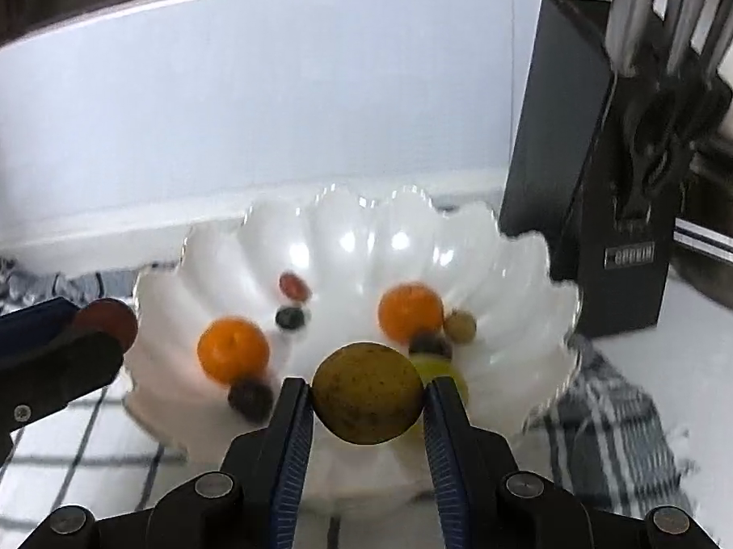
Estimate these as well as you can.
Operator: If the arm picks up the black knife block at 569,162 and sets it down on the speckled yellow-brown fruit at 367,387, is its sideways motion in the image rightward?
Robot: No
Operator: If the robot visits the black knife block at 569,162 first and then the speckled yellow-brown fruit at 367,387, which way does it travel between them, right or left?
Robot: Left
Operator: Would the speckled yellow-brown fruit at 367,387 need a longer hook than the black knife block at 569,162 to pull it in to the camera?
Robot: No
Operator: In a top-to-bottom list of what's in the photo, would the speckled yellow-brown fruit at 367,387 be placed after the black knife block at 569,162?
Robot: Yes
